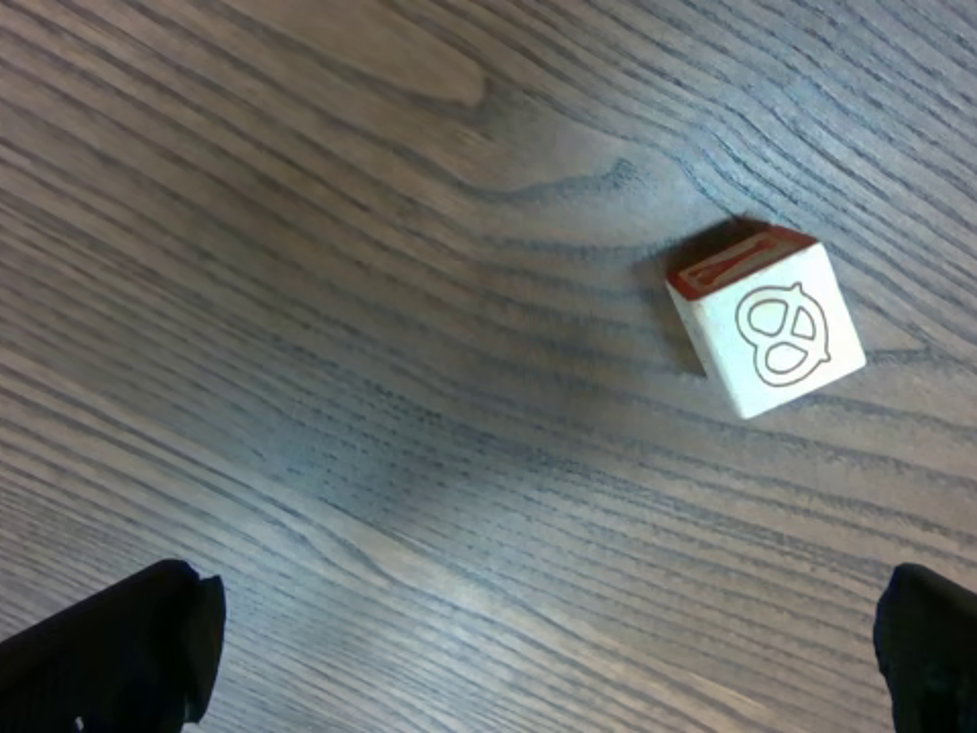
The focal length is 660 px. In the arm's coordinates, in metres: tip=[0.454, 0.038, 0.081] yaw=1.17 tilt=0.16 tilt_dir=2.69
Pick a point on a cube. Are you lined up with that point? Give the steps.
Cube: pixel (760, 302)
Where the gripper would land: (520, 399)
Offset right in the image: about 0.050 m
Offset up in the image: about 0.033 m
Image right, in the arm's axes = (cos(yaw), sin(yaw)) = (cos(1.17), sin(1.17)) = (0.390, 0.921)
Image up, in the arm's axes = (-sin(yaw), cos(yaw)) = (-0.921, 0.390)
Move = offset right * image right + offset up * image up = 0.050 * (0.390, 0.921) + 0.033 * (-0.921, 0.390) = (-0.011, 0.059) m
New position = tip + move = (0.454, 0.038) + (-0.011, 0.059) = (0.443, 0.097) m
Distance to move = sqrt((-0.011)^2 + 0.059^2) = 0.060 m
Lined up (within 0.02 m)? 0.060 >= 0.02, so no
